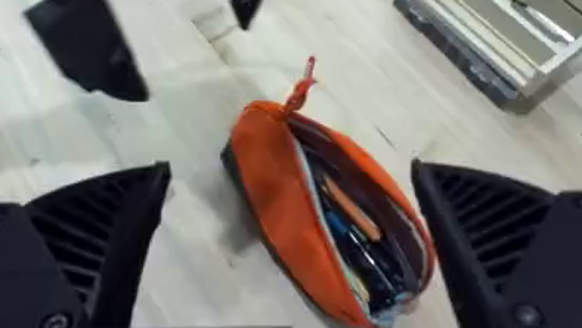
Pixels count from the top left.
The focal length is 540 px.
> From where the camera stands, is the spot at (296, 300) or the spot at (349, 6) closer?
spot at (296, 300)
> From where the camera stands, is the spot at (108, 231) or the spot at (211, 157) closer?
spot at (108, 231)
> From where the camera stands, is the bag at (333, 219) or the spot at (9, 49) closer?
bag at (333, 219)
